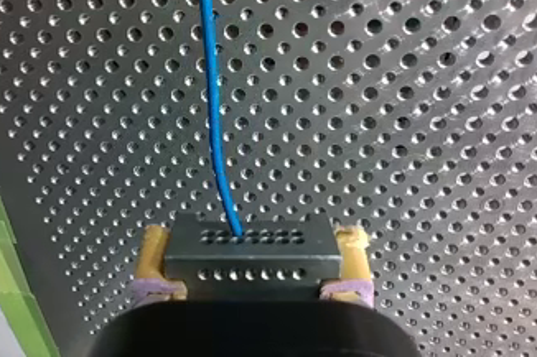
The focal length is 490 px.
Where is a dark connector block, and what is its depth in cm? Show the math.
Location: (251, 247)
Endpoints: (165, 254), (338, 257)
Size in the image = √((338 - 165)² + (257 - 254)²) = 173 px
Physical size ≈ 4.0 cm
Depth = focal length · physical size / size in the image = 490 · 4.0 / 173 = 11.3 cm
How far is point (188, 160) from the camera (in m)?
0.35
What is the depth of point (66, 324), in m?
0.48
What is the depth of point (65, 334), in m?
0.49
